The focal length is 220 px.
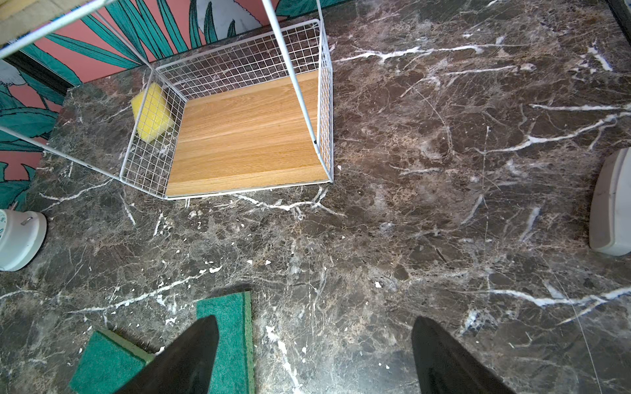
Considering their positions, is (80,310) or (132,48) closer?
(80,310)

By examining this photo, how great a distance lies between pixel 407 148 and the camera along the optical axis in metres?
0.309

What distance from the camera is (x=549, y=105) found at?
277 millimetres

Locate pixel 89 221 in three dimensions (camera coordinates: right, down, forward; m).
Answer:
(-0.443, 0.034, 0.438)

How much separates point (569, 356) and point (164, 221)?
21.37 inches

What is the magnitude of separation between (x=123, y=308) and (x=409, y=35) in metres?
0.624

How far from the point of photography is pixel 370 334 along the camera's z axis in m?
0.256

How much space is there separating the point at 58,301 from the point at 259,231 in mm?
402

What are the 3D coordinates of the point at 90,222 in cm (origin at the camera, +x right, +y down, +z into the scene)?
(-43.9, 3.7, 43.7)

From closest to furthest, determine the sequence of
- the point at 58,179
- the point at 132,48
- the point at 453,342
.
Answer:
the point at 453,342 → the point at 58,179 → the point at 132,48

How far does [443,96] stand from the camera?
1.042ft

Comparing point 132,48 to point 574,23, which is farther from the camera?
point 132,48

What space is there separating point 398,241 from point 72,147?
74.2 cm

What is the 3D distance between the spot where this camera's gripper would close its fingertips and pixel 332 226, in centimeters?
21.3

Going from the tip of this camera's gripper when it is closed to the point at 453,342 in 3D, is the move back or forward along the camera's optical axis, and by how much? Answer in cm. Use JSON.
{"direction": "back", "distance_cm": 1.8}

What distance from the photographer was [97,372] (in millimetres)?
312

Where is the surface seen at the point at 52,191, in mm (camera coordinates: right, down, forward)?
(-589, -24, 500)

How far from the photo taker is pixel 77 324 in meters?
0.372

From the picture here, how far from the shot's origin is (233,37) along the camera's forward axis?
51.8 cm

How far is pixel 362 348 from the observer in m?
0.254

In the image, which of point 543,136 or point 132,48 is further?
point 132,48

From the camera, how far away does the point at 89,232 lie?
429mm

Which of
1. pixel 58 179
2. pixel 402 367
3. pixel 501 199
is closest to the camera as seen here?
pixel 402 367

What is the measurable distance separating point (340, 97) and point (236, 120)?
185mm

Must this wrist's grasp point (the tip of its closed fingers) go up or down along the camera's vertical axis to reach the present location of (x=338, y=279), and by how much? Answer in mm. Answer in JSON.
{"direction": "down", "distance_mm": 41}

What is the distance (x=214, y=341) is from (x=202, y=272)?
0.277m

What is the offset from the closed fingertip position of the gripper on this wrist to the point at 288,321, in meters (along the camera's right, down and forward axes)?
(-0.031, 0.092, 0.190)
